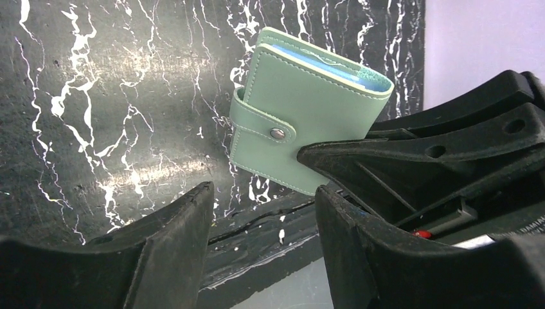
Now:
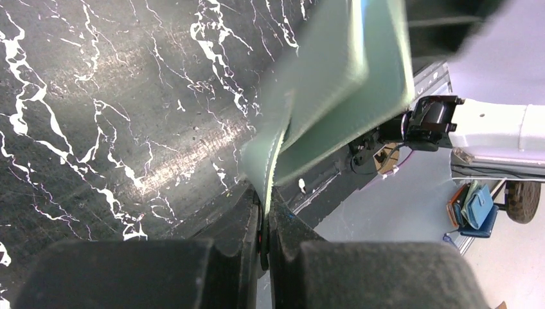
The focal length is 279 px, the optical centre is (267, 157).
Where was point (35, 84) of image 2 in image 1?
[86, 76]
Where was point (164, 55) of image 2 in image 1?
[202, 86]
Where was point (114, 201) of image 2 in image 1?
[111, 200]
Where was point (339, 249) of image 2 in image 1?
on the gripper
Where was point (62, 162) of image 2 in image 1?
[80, 150]
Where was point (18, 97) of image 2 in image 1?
[67, 83]
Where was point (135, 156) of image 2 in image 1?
[145, 164]
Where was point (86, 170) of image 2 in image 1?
[98, 164]
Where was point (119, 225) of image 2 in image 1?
[106, 224]
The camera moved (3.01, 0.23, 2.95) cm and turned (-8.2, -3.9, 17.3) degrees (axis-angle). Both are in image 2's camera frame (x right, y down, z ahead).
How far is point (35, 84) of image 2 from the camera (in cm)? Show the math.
Match in image 1: (86, 76)
Lens distortion: small
Without the rotation = (86, 76) rotated by (8.2, 3.9, -17.3) degrees = (84, 92)
Disparity in x = 84 - 35 = 49 px
Pixels from centre = 84 - 267 = -183 px
Depth = (focal length * move right - pixels from centre * move ahead) / disparity = (279 * 3.01 - (-183) * 2.95) / 49 = (839.79 - (-539.85)) / 49 = 1379.64 / 49 = 28.2 cm
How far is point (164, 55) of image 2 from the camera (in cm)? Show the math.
Match in image 1: (202, 86)
Lens distortion: small
Without the rotation = (202, 86) rotated by (8.2, 3.9, -17.3) degrees = (195, 65)
Disparity in x = 195 - 164 = 31 px
Pixels from centre = 195 - 267 = -72 px
Depth = (focal length * move right - pixels from centre * move ahead) / disparity = (279 * 3.01 - (-72) * 2.95) / 31 = (839.79 - (-212.4)) / 31 = 1052.19 / 31 = 33.9 cm
